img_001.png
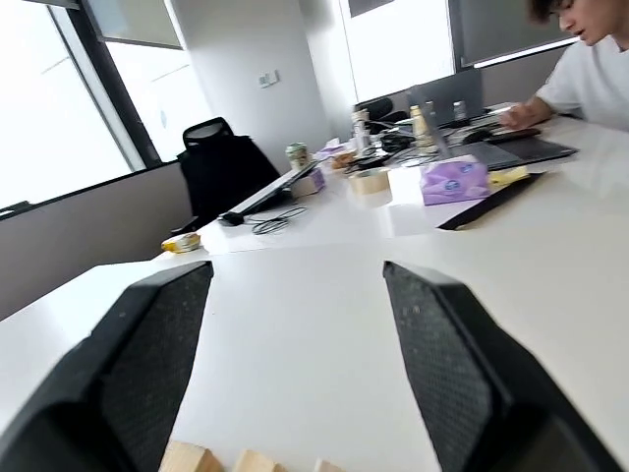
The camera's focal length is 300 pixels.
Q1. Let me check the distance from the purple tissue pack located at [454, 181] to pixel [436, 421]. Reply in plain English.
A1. About 22.9 inches apart.

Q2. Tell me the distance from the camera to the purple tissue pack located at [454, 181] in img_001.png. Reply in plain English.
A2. 22.3 inches from the camera.

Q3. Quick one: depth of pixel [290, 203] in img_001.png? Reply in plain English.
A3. Around 36.6 inches.

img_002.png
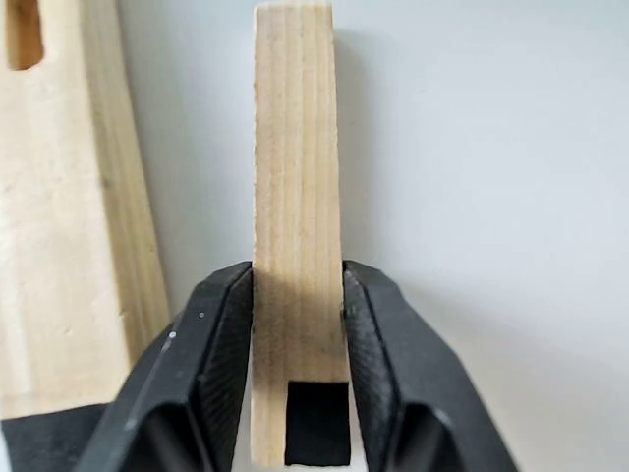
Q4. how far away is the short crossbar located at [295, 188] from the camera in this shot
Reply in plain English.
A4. 3.7 inches or so.

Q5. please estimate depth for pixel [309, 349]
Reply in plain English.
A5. I'd estimate 3.5 inches.

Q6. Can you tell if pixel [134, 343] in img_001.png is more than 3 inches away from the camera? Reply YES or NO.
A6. NO.

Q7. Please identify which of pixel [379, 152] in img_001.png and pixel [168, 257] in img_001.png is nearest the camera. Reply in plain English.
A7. It's pixel [168, 257] in img_001.png.

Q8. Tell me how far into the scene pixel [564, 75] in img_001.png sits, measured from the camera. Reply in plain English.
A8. About 35.0 inches.

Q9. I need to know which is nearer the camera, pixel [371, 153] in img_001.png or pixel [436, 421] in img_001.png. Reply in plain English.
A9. Should be pixel [436, 421] in img_001.png.

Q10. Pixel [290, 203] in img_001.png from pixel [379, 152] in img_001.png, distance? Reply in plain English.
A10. Roughly 19.9 inches.

